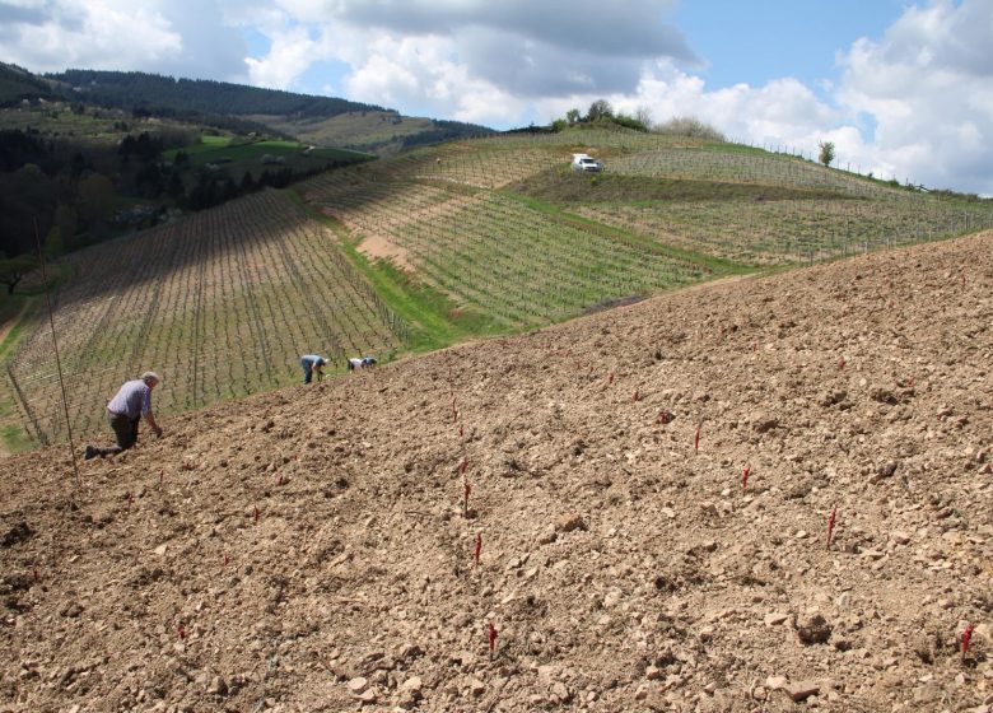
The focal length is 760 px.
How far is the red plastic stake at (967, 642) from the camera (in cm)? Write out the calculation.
Opposite edges: (972, 623), (963, 656)
Physical size ≈ 27.3 cm
Size in pixels = √((972 − 963)² + (656 − 623)²) = 34 px
Depth = focal length × physical size / size in pixels = 760 × 27.3 / 34 = 610.2 cm
